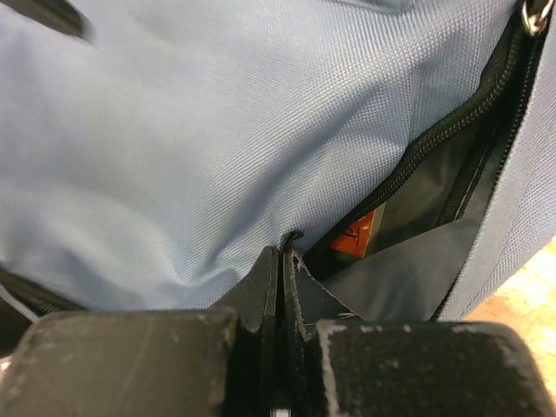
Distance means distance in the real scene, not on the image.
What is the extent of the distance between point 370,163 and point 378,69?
3.5cm

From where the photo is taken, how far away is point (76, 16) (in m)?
0.107

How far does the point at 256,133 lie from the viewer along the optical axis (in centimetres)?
14.0

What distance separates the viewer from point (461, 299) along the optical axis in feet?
0.396

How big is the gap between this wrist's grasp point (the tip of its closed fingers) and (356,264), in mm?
43

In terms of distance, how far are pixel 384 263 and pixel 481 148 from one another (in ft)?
0.223

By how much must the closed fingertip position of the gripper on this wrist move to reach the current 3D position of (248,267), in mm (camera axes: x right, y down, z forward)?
(-15, 7, 10)

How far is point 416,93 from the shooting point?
0.119 meters

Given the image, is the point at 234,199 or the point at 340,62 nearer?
the point at 340,62

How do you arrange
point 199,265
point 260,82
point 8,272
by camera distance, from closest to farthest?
point 260,82 < point 199,265 < point 8,272

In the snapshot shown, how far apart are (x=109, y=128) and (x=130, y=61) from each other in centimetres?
3.7

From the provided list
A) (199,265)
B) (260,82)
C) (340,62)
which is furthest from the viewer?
(199,265)

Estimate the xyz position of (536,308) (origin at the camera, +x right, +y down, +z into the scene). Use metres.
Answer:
(0.126, 0.047, 0.169)

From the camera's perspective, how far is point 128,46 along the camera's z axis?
7.10 inches

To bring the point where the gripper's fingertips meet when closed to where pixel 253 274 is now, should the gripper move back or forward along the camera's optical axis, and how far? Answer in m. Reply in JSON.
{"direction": "back", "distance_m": 0.040}

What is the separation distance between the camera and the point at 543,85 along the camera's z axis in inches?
3.96

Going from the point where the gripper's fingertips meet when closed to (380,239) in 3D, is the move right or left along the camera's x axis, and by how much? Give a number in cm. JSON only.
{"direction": "right", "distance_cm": 4.9}

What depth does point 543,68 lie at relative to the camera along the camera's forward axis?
100mm

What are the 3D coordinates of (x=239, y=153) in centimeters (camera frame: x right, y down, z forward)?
(-1.9, -2.6, 14.5)

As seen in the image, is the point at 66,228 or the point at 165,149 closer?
the point at 165,149

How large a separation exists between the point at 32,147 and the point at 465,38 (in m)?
0.230

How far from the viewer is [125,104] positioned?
0.182 m

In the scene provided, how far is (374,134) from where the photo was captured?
12.8cm

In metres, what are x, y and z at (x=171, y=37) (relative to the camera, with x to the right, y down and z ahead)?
(-0.056, -0.086, 0.166)

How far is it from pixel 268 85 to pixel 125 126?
9.0cm

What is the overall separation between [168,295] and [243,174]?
3.20 inches

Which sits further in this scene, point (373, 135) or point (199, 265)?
point (199, 265)
